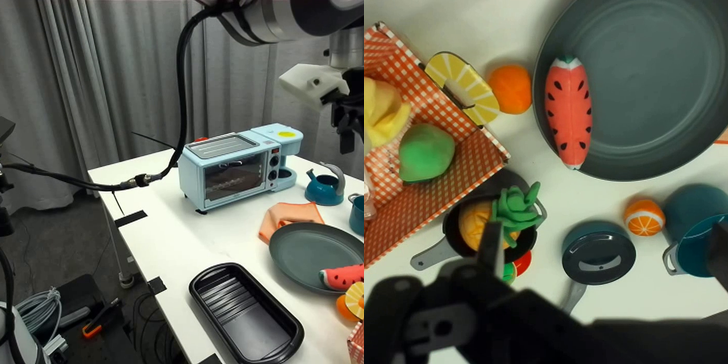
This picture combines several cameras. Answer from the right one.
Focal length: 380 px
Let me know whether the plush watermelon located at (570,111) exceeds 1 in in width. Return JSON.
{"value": true}
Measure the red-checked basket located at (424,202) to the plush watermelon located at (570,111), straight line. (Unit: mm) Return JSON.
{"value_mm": 207}
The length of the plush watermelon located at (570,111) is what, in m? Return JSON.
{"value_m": 0.126}
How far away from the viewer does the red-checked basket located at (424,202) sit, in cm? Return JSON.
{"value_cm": 46.7}
